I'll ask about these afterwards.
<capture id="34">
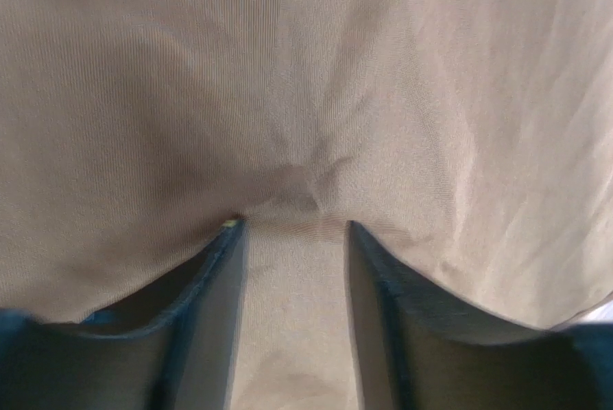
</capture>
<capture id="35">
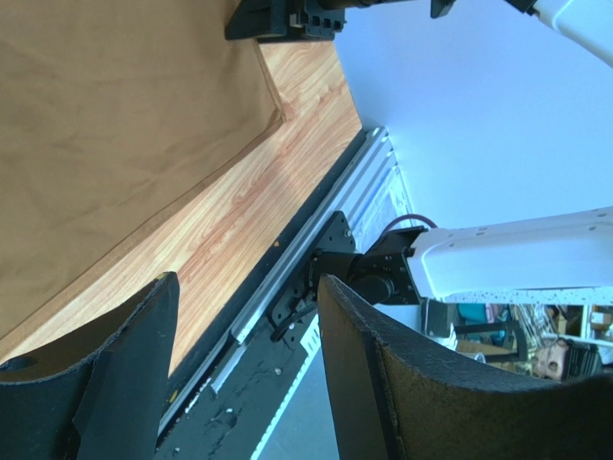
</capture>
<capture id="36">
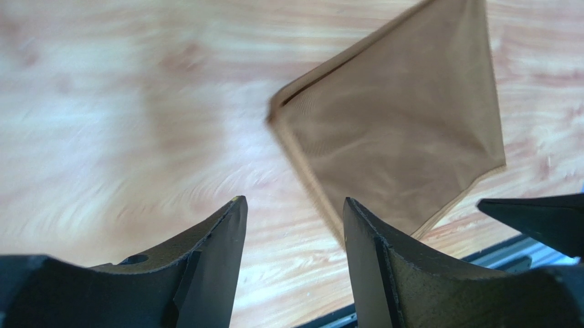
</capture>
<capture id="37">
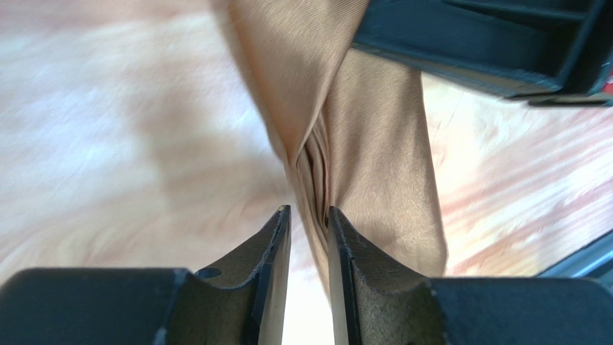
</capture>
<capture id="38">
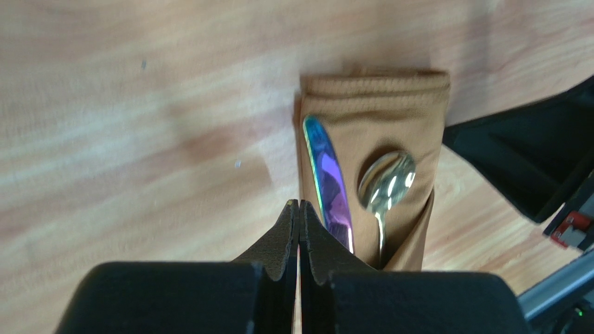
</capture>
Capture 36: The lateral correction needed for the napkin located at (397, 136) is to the right.
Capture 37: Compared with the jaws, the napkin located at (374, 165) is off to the right.
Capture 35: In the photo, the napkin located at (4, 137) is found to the left of the gripper.
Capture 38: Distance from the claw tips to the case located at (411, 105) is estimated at 93 millimetres.
